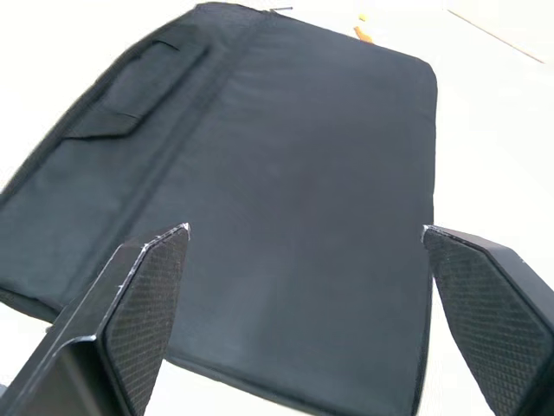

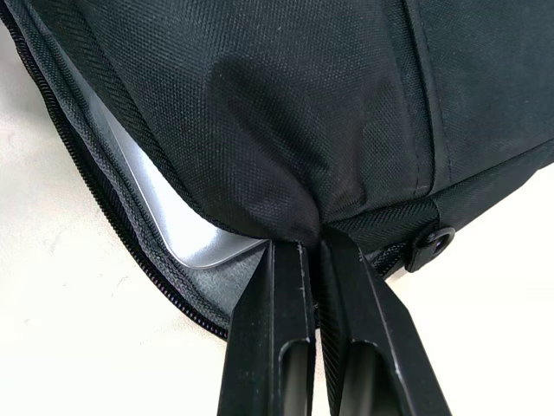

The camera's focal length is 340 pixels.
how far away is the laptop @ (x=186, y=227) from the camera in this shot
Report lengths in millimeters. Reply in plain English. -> The range from the camera to the laptop @ (x=186, y=227) is 102 mm.
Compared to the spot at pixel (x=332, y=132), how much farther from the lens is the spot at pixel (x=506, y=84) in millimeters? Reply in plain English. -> From the viewpoint, the spot at pixel (x=506, y=84) is farther than the spot at pixel (x=332, y=132) by approximately 38 mm.
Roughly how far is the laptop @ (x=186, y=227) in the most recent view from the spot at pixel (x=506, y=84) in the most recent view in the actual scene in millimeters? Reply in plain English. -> Between the laptop @ (x=186, y=227) in the most recent view and the spot at pixel (x=506, y=84) in the most recent view, the distance is 121 mm.
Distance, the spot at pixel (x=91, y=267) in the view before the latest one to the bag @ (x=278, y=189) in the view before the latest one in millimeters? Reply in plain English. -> As the crow flies, the spot at pixel (x=91, y=267) in the view before the latest one to the bag @ (x=278, y=189) in the view before the latest one is 132 mm.
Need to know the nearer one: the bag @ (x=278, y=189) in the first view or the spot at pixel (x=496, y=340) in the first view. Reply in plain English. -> Comparing the bag @ (x=278, y=189) in the first view with the spot at pixel (x=496, y=340) in the first view, the nearer to the camera is the spot at pixel (x=496, y=340) in the first view.
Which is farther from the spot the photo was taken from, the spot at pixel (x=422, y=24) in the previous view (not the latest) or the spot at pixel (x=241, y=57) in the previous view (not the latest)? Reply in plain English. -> Between the spot at pixel (x=422, y=24) in the previous view (not the latest) and the spot at pixel (x=241, y=57) in the previous view (not the latest), the one lying at greater depth is the spot at pixel (x=422, y=24) in the previous view (not the latest).
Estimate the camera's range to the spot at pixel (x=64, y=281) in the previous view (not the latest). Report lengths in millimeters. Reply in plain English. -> The estimated depth of the spot at pixel (x=64, y=281) in the previous view (not the latest) from the camera is 196 mm.
